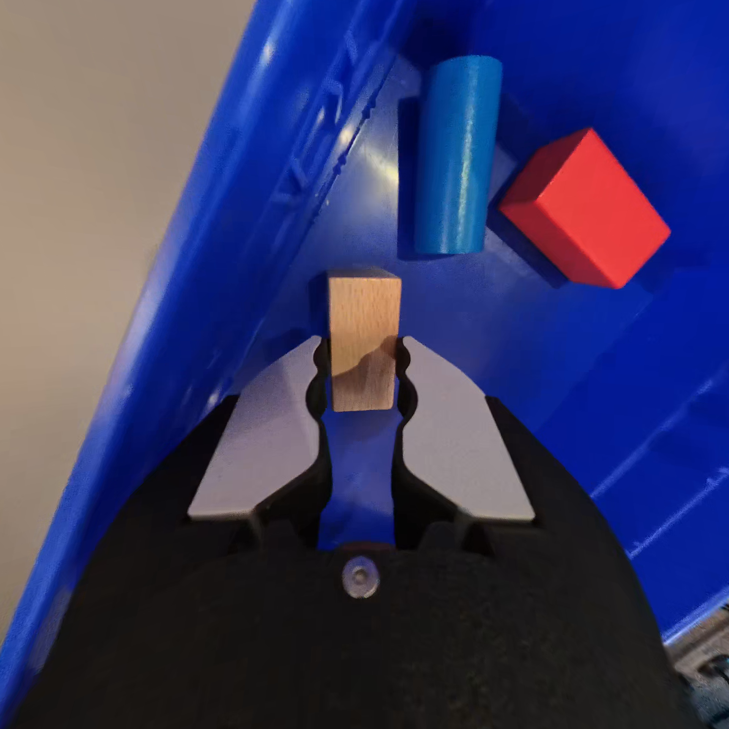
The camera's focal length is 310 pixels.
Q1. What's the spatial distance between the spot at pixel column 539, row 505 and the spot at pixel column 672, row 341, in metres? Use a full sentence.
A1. The vector from the spot at pixel column 539, row 505 to the spot at pixel column 672, row 341 has a length of 0.165 meters.

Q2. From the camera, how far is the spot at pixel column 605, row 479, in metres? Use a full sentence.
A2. The spot at pixel column 605, row 479 has a depth from the camera of 0.161 meters.

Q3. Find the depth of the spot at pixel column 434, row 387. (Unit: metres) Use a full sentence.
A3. Looking through the camera, the spot at pixel column 434, row 387 is about 0.097 meters away.

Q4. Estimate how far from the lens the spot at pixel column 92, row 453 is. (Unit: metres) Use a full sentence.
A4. From the lens, the spot at pixel column 92, row 453 is about 0.056 meters away.

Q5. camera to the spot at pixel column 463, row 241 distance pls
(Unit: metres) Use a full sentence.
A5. The distance between the lens and the spot at pixel column 463, row 241 is 0.122 meters.

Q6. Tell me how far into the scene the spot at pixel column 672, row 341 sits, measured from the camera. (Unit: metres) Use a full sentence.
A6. The spot at pixel column 672, row 341 appears at a camera distance of 0.162 meters.

